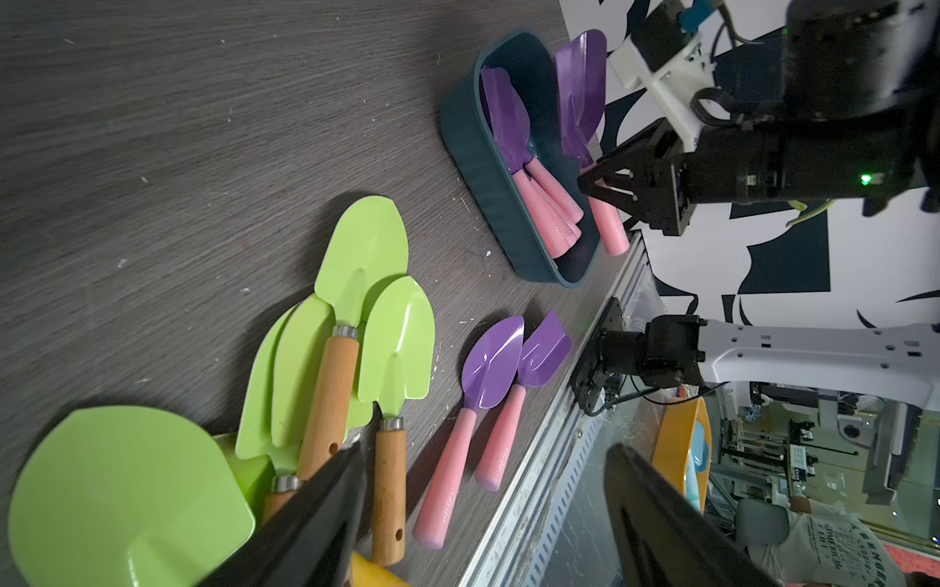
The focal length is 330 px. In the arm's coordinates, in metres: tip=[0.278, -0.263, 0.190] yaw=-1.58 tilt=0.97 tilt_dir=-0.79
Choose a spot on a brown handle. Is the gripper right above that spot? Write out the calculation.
Brown handle: pixel (324, 435)
Spot straight below the gripper: (298, 398)
Gap right in the picture ≈ 0.009 m
Gap up in the picture ≈ -0.018 m
Picture right, in the arm's axes = (cos(yaw), sin(yaw)) = (cos(-1.58), sin(-1.58)) = (-0.009, -1.000)
Picture up, in the arm's axes = (-sin(yaw), cos(yaw)) = (1.000, -0.009)
Move = gap right * picture right + gap up * picture up = 0.009 * (-0.009, -1.000) + (-0.018) * (1.000, -0.009) = (-0.018, -0.009) m
Target = tip + move = (0.278, -0.263) + (-0.018, -0.009) = (0.260, -0.272) m
Distance to move = sqrt((-0.018)^2 + (-0.009)^2) = 0.02012 m
Lined up (within 0.02 m)? 0.02012 >= 0.02, so no
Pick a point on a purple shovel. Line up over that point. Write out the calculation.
Purple shovel: pixel (491, 363)
Spot straight below the gripper: (298, 398)
Gap right in the picture ≈ 0.186 m
Gap up in the picture ≈ 0.010 m
Picture right, in the arm's axes = (cos(yaw), sin(yaw)) = (cos(-1.58), sin(-1.58)) = (-0.009, -1.000)
Picture up, in the arm's axes = (-sin(yaw), cos(yaw)) = (1.000, -0.009)
Move = gap right * picture right + gap up * picture up = 0.186 * (-0.009, -1.000) + 0.010 * (1.000, -0.009) = (0.008, -0.186) m
Target = tip + move = (0.278, -0.263) + (0.008, -0.186) = (0.286, -0.449) m
Distance to move = sqrt(0.008^2 + (-0.186)^2) = 0.186 m
Lined up already (within 0.02 m)? 0.186 >= 0.02, so no
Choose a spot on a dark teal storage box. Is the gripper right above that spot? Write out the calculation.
Dark teal storage box: pixel (517, 54)
Spot straight below the gripper: (298, 398)
Gap right in the picture ≈ 0.175 m
Gap up in the picture ≈ 0.310 m
Picture right, in the arm's axes = (cos(yaw), sin(yaw)) = (cos(-1.58), sin(-1.58)) = (-0.009, -1.000)
Picture up, in the arm's axes = (-sin(yaw), cos(yaw)) = (1.000, -0.009)
Move = gap right * picture right + gap up * picture up = 0.175 * (-0.009, -1.000) + 0.310 * (1.000, -0.009) = (0.308, -0.178) m
Target = tip + move = (0.278, -0.263) + (0.308, -0.178) = (0.586, -0.441) m
Distance to move = sqrt(0.308^2 + (-0.178)^2) = 0.356 m
Lined up (within 0.02 m)? 0.356 >= 0.02, so no
